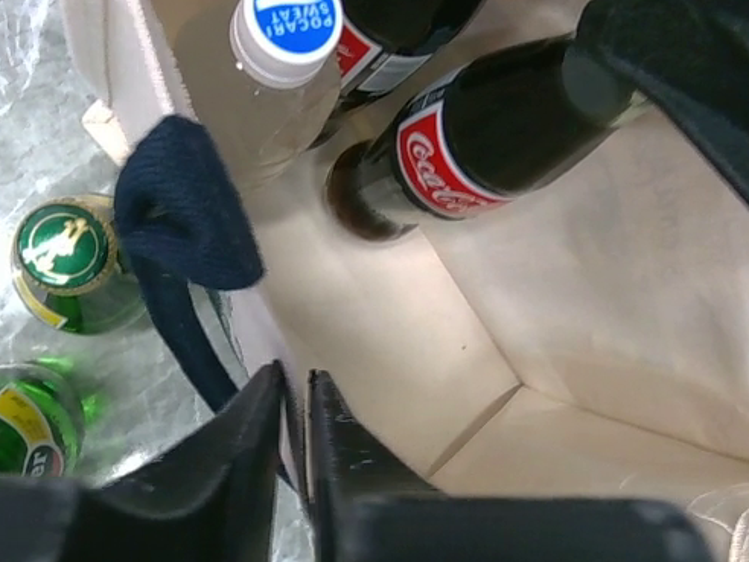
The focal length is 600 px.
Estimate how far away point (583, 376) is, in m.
0.37
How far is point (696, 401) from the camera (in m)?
0.29
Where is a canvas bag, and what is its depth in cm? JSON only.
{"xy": [600, 337], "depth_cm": 33.8}
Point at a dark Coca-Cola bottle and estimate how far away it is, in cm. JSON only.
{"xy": [512, 119], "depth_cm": 20.1}
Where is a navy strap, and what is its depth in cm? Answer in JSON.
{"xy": [180, 218], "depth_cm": 13.7}
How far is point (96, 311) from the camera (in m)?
0.24
